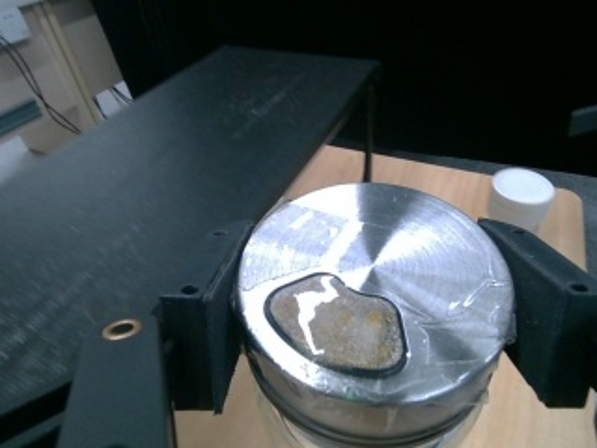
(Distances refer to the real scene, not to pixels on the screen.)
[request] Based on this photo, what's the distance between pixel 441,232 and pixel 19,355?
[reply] ~25.3 centimetres
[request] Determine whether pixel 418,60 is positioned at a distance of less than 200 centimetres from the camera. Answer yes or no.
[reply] yes
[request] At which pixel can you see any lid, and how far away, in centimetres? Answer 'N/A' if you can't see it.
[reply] 385,271, 8.1 centimetres
